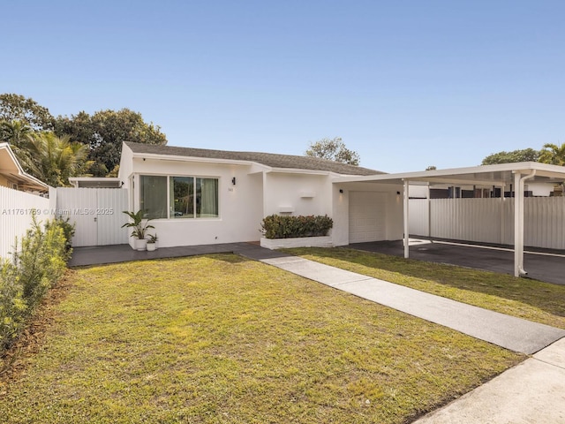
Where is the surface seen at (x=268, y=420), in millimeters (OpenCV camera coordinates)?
(-108, 1651, 2467)

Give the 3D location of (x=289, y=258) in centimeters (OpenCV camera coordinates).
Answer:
(21, 144, 967)

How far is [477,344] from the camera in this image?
3805mm

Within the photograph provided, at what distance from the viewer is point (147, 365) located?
10.9 ft

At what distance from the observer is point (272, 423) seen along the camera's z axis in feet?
7.99

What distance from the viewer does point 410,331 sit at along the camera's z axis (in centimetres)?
420

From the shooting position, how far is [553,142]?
2055cm

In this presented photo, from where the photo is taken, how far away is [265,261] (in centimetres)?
905

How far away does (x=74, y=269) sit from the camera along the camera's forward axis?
8.06 m

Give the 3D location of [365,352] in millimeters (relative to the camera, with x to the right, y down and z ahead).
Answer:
(964, 1628, 3605)

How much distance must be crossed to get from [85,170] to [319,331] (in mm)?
24481

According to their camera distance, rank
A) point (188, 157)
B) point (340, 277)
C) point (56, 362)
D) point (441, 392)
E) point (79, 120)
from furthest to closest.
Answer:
point (79, 120), point (188, 157), point (340, 277), point (56, 362), point (441, 392)

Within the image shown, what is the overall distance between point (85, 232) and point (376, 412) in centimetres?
1319

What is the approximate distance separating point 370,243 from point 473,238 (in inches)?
202

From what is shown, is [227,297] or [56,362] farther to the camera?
[227,297]

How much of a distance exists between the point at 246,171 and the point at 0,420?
11114 mm

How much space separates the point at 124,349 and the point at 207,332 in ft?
3.29

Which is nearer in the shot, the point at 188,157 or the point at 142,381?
the point at 142,381

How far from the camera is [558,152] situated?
20.6m

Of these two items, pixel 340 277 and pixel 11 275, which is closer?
pixel 11 275

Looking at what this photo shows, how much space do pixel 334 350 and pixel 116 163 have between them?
3383 centimetres

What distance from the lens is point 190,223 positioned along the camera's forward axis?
39.2 ft

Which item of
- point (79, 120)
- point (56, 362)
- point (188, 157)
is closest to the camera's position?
point (56, 362)
